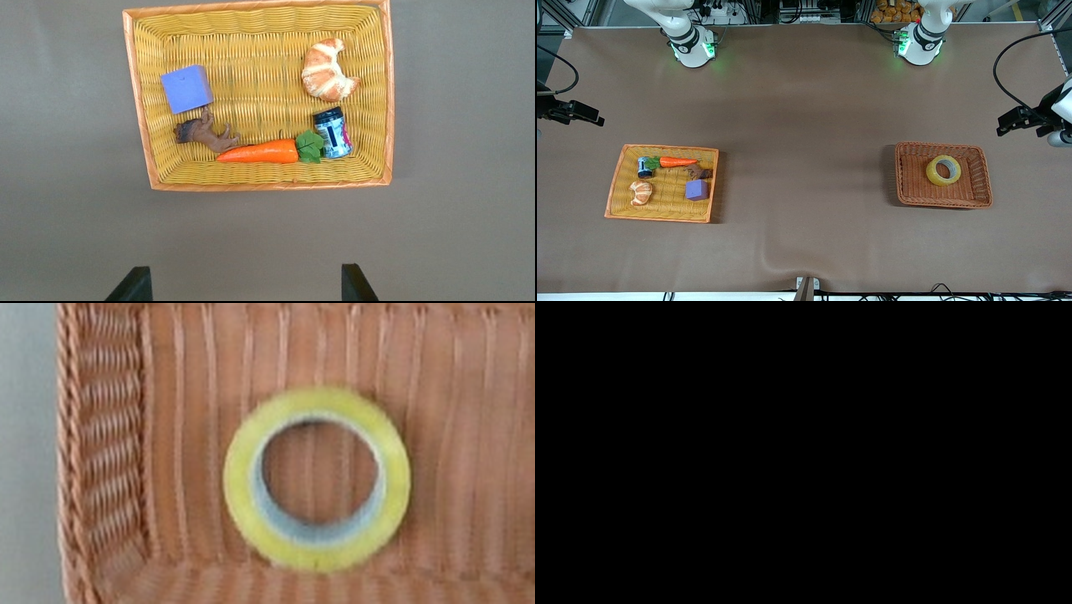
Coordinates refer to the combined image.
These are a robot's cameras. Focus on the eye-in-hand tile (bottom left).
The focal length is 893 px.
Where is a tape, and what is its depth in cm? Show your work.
Location: (251, 492)
Edge pixels: (224, 479), (409, 479)
Span in the image = 409 - 224 = 185 px
Physical span ≈ 11.4 cm
Distance = focal length * physical span / span in the image = 893 * 11.4 / 185 = 55.0 cm
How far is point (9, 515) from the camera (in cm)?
60.2
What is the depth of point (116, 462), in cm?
57.3
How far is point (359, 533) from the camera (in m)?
0.550
